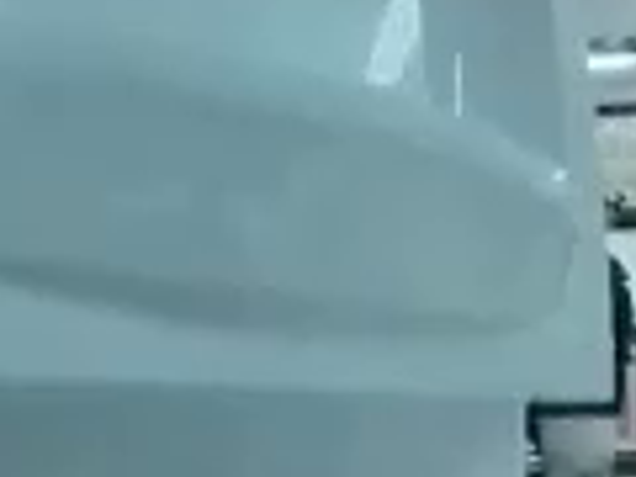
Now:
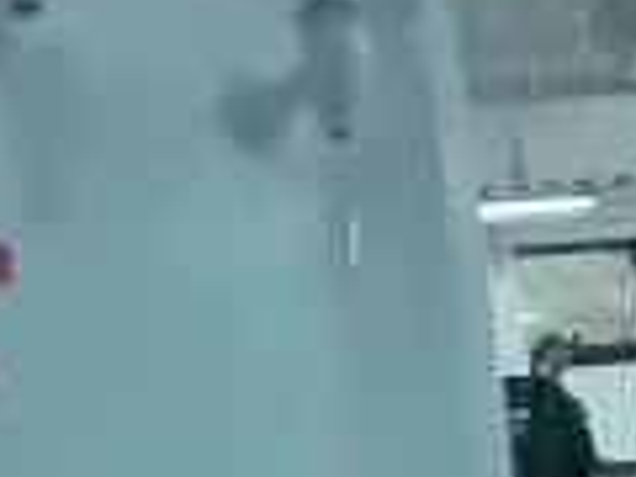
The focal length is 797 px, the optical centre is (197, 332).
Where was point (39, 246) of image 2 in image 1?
out of view
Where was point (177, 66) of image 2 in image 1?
out of view
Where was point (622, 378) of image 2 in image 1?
out of view
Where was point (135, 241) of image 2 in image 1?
out of view
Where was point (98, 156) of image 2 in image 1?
out of view
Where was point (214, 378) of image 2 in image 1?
out of view
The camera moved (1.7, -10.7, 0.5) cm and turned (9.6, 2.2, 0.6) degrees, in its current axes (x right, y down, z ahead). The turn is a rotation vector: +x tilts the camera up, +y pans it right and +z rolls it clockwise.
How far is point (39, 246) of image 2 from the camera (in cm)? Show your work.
Match in image 1: out of view, so can't triangulate
Depth ≈ 22.0 cm
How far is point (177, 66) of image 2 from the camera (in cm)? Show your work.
Match in image 1: out of view, so can't triangulate
Depth ≈ 26.5 cm
